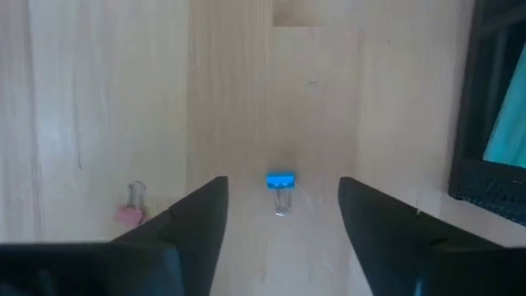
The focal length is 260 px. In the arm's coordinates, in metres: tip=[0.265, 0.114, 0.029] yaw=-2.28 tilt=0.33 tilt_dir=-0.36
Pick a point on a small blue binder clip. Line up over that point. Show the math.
Small blue binder clip: at (281, 182)
Spot straight below the gripper: (290, 181)
Offset right in the image ≈ -0.004 m
Offset up in the image ≈ -0.001 m
Image right, in the arm's axes = (cos(yaw), sin(yaw)) = (cos(-2.28), sin(-2.28)) = (-0.651, -0.759)
Image up, in the arm's axes = (-sin(yaw), cos(yaw)) = (0.759, -0.651)
Move = offset right × image right + offset up × image up = -0.004 × (-0.651, -0.759) + (-0.001) × (0.759, -0.651) = (0.002, 0.004) m
Goal = tip + move = (0.265, 0.114) + (0.002, 0.004) = (0.267, 0.118) m
Distance to move = √(0.002² + 0.004²) = 0.004 m
Already lined up (within 0.02 m)? 0.004 < 0.02, so yes
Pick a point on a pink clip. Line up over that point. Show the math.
Pink clip: at (130, 213)
Spot straight below the gripper: (290, 181)
Offset right in the image ≈ -0.088 m
Offset up in the image ≈ -0.020 m
Image right, in the arm's axes = (cos(yaw), sin(yaw)) = (cos(-2.28), sin(-2.28)) = (-0.651, -0.759)
Image up, in the arm's axes = (-sin(yaw), cos(yaw)) = (0.759, -0.651)
Move = offset right × image right + offset up × image up = -0.088 × (-0.651, -0.759) + (-0.020) × (0.759, -0.651) = (0.042, 0.080) m
Goal = tip + move = (0.265, 0.114) + (0.042, 0.080) = (0.307, 0.194) m
Distance to move = √(0.042² + 0.080²) = 0.090 m
Already lined up (within 0.02 m)? 0.090 ≥ 0.02, so no
